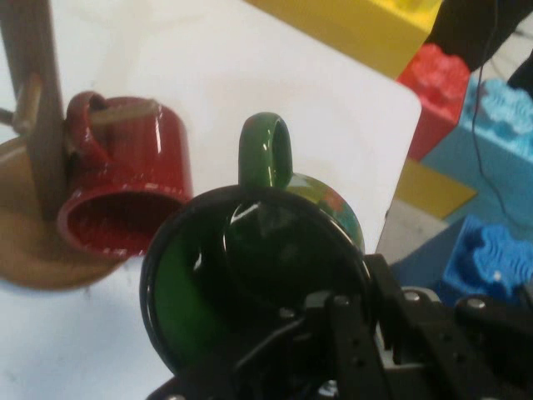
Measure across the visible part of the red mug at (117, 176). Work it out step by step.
Real span ≈ 8.3 cm
Opposite edges: (68, 172), (191, 182)
Span in the image = √((191 − 68)² + (182 − 172)²) = 123 px
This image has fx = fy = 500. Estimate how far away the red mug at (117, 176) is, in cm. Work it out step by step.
Depth = focal length × real span / span in the image = 500 × 8.3 / 123 = 33.7 cm
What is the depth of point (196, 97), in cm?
53.8
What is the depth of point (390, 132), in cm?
59.4
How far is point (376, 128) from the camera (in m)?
0.590
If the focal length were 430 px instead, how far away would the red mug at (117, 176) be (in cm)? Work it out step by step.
Depth = focal length × real span / span in the image = 430 × 8.3 / 123 = 29.0 cm
